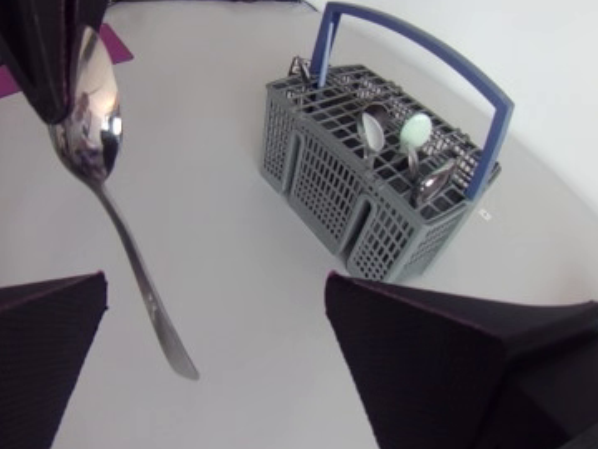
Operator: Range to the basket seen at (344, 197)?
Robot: ~34.0 cm
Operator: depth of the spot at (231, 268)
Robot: ~35.9 cm
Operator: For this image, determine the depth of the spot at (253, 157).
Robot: ~46.9 cm
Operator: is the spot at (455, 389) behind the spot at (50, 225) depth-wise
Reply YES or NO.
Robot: NO
